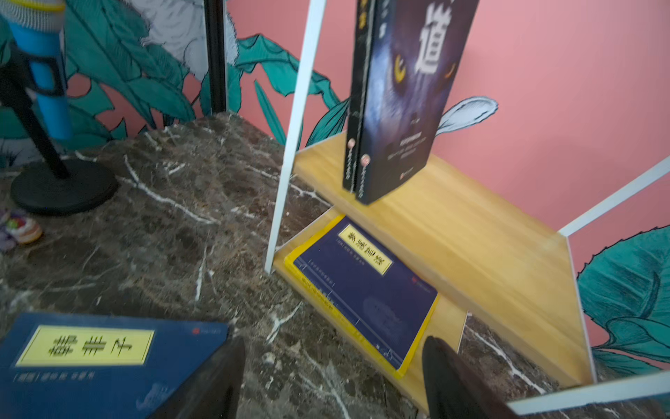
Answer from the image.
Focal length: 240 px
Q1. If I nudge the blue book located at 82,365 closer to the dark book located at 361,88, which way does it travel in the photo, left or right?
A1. right

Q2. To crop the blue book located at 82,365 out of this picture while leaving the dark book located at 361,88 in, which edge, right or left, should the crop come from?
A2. left

